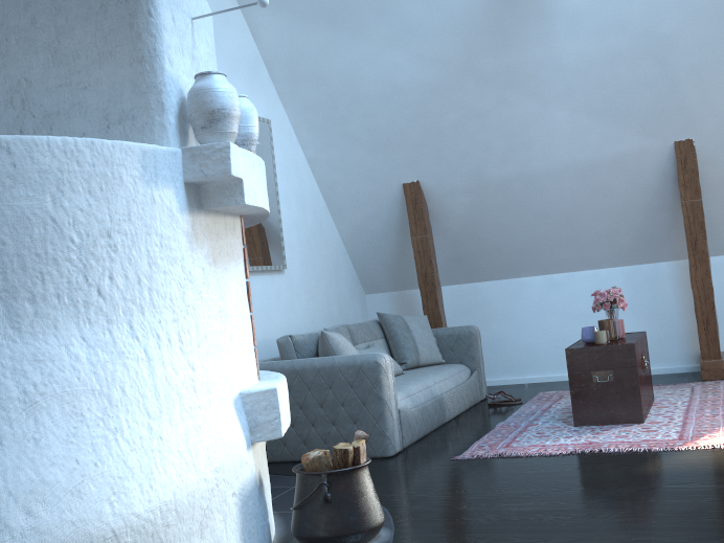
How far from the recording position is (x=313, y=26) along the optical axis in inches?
279

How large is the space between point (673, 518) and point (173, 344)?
199cm

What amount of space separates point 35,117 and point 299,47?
12.7 feet

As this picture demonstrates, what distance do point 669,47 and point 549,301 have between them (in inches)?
101

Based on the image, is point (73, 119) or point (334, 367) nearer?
point (73, 119)

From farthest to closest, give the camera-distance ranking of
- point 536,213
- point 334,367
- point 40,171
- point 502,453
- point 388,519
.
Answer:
point 536,213 → point 334,367 → point 502,453 → point 388,519 → point 40,171

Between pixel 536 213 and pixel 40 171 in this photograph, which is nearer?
pixel 40 171

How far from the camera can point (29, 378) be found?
276cm

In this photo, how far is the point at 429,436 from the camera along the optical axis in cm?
605

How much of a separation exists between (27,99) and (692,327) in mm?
5981

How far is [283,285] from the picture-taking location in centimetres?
727

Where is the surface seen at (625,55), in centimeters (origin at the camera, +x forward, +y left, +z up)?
(672, -192, 157)

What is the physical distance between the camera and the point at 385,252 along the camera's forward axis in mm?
8488

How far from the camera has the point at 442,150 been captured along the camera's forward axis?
24.9ft

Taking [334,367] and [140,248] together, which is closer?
[140,248]

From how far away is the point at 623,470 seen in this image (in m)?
4.45

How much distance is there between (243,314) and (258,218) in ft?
1.79

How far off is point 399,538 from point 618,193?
462cm

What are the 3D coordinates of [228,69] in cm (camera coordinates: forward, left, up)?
(683, 98, 149)

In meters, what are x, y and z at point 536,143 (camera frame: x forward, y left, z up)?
(7.38, -1.39, 1.02)

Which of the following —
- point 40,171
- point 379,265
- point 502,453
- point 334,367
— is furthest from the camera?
point 379,265

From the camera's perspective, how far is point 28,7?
3622mm

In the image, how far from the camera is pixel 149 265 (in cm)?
321
